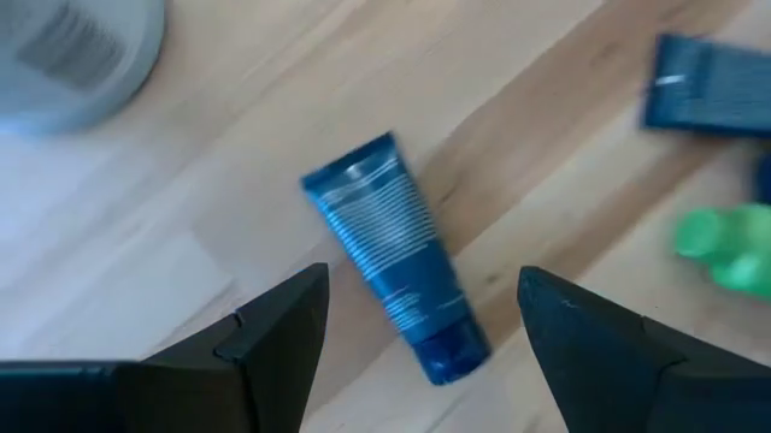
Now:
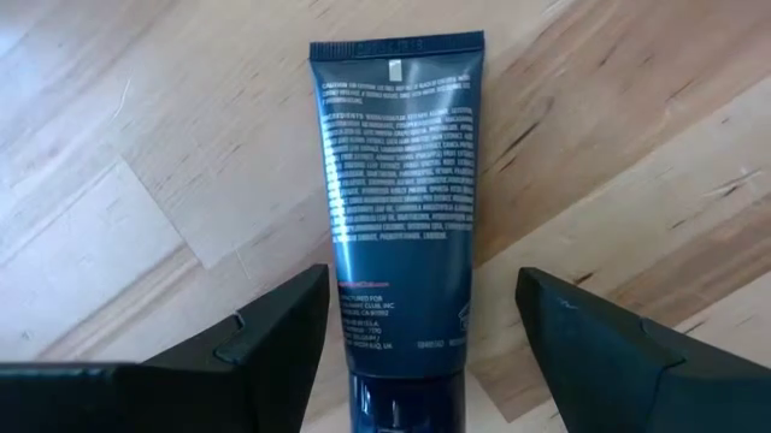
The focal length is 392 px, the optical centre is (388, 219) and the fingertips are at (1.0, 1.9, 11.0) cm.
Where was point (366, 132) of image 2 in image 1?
[355, 213]
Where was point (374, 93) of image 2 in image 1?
[348, 190]
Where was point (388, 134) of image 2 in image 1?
[366, 208]
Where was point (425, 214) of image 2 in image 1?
[409, 240]
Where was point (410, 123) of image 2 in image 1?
[375, 197]
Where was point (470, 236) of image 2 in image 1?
[441, 242]
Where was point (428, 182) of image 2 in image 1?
[400, 223]
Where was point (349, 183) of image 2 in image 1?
[361, 243]
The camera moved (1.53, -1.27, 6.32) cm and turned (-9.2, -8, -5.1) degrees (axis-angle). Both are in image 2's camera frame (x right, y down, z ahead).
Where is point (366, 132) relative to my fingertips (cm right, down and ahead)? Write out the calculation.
Match in image 1: (355, 213)
Lens distortion: small
Corrected for the turn = (355, 213) rotated by (9.2, 8, 5.1) degrees = (413, 149)
Shift in x = 413 − 366 = 47 px
Pixels from centre = 413 − 388 = 25 px
Depth = (focal length × move right − pixels from centre × move ahead) / shift = (392 × 1.53 − 25 × 6.32) / 47 = (599.76 − 158) / 47 = 441.76 / 47 = 9.4 cm
Right of the camera = (x − centre x) × depth / focal length = (366 − 388) × 9.4 / 392 = -0.5 cm
Down from the camera = (y − centre y) × depth / focal length = (132 − 219) × 9.4 / 392 = -2.1 cm
From the fingertips = (right, down, depth) − fingertips = (-0.5, -2.1, 9.4) − (1.0, 1.9, 11.0) = (-1.5, -4.0, -1.6) cm
Is that point where the fingertips would close? no
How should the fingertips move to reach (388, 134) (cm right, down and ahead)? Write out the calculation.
Match in image 1: (366, 208)
Lens distortion: small
Corrected for the turn = (366, 208) rotated by (9.2, 8, 5.1) degrees = (425, 145)
Shift in x = 425 − 388 = 37 px
Pixels from centre = 425 − 388 = 37 px
Depth = (focal length × move right − pixels from centre × move ahead) / shift = (392 × 1.53 − 37 × 6.32) / 37 = (599.76 − 233.84) / 37 = 365.92 / 37 = 9.9 cm
Right of the camera = (x − centre x) × depth / focal length = (388 − 388) × 9.9 / 392 = 0.0 cm
Down from the camera = (y − centre y) × depth / focal length = (134 − 219) × 9.9 / 392 = -2.1 cm
From the fingertips = (right, down, depth) − fingertips = (0.0, -2.1, 9.9) − (1.0, 1.9, 11.0) = (-1.0, -4.0, -1.1) cm
Is that point where the fingertips would close? no
